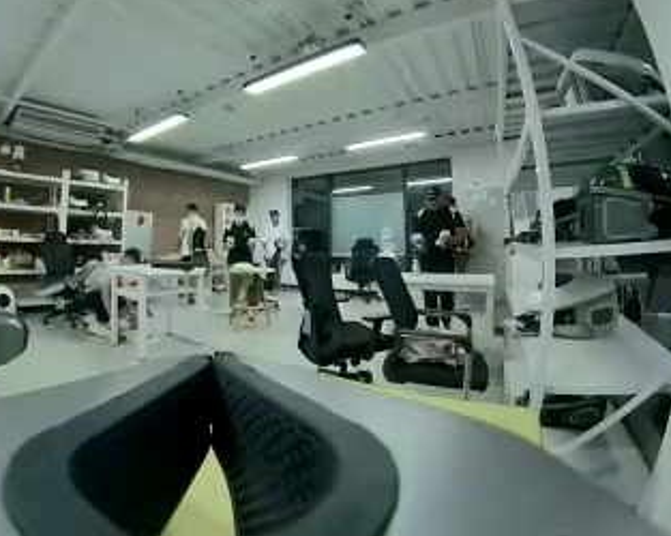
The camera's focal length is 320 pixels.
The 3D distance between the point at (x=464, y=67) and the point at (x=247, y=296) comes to 3.6 m.
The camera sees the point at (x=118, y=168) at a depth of 4.2 m.
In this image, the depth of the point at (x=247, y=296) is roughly 3.8 m.
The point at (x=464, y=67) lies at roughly 3.3 m from the camera.
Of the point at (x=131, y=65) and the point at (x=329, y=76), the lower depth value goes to the point at (x=131, y=65).
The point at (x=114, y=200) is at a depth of 4.1 m.
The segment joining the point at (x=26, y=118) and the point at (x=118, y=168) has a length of 1.8 m.
